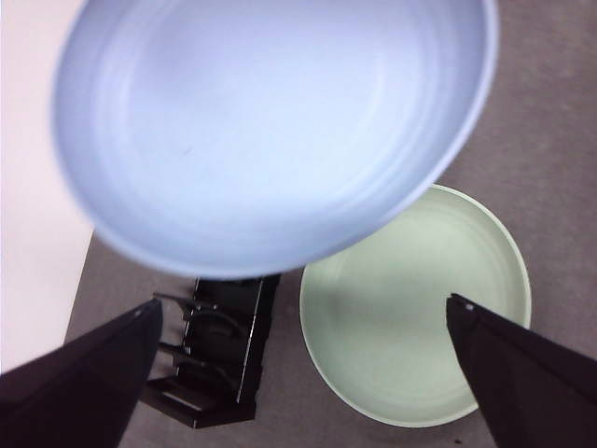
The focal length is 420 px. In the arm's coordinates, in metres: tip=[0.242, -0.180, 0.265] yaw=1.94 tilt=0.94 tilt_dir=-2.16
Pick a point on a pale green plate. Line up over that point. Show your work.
Pale green plate: pixel (374, 298)
Where the gripper would land: (516, 353)
Offset right in the image ≈ -0.111 m
Offset up in the image ≈ 0.052 m
Image right, in the arm's axes = (cos(yaw), sin(yaw)) = (cos(1.94), sin(1.94)) = (-0.361, 0.933)
Image up, in the arm's axes = (-sin(yaw), cos(yaw)) = (-0.933, -0.361)
Move = offset right × image right + offset up × image up = -0.111 × (-0.361, 0.933) + 0.052 × (-0.933, -0.361) = (-0.008, -0.122) m
Goal = tip + move = (0.242, -0.180) + (-0.008, -0.122) = (0.234, -0.302) m
Distance to move = √((-0.008)² + (-0.122)²) = 0.122 m
Lined up already (within 0.02 m)? 0.122 ≥ 0.02, so no
